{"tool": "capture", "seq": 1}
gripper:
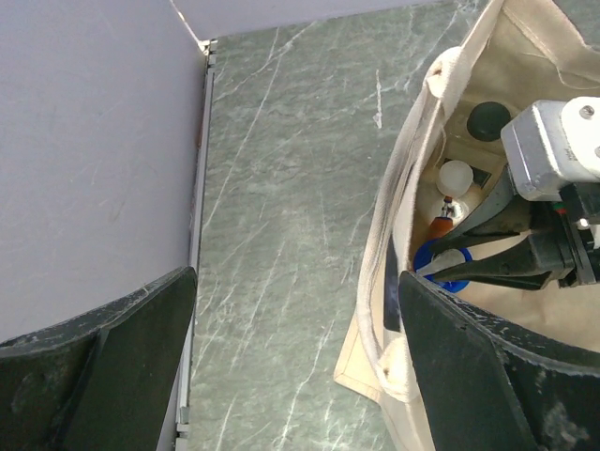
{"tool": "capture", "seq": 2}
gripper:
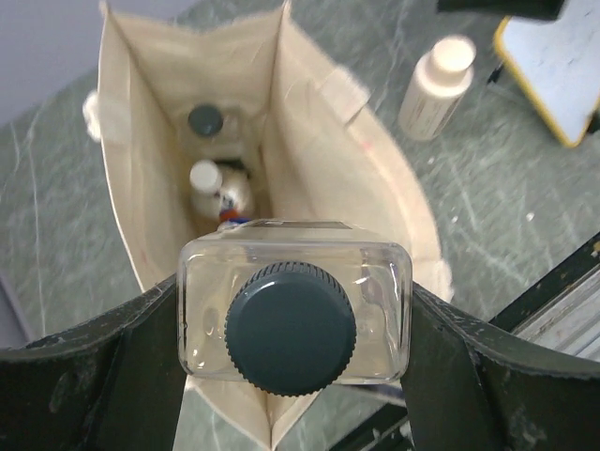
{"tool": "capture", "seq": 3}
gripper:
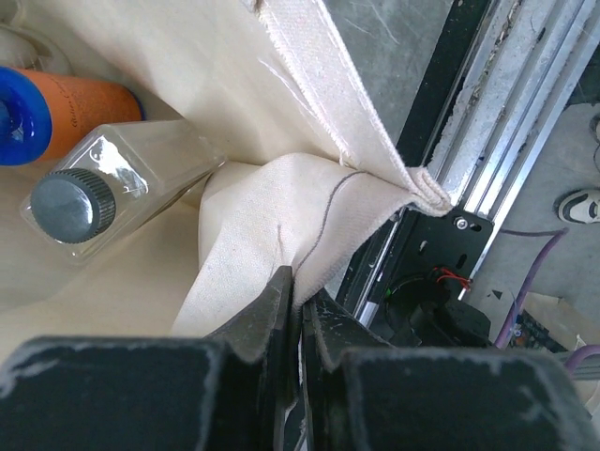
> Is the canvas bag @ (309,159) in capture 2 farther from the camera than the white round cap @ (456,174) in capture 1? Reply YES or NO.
YES
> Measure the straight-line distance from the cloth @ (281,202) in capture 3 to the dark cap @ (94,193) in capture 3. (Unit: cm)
roughly 8.7 cm
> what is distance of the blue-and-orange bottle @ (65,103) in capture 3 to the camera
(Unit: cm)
roughly 22.5 cm
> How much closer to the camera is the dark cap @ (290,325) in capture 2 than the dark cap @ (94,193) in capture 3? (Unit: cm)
8.1 cm
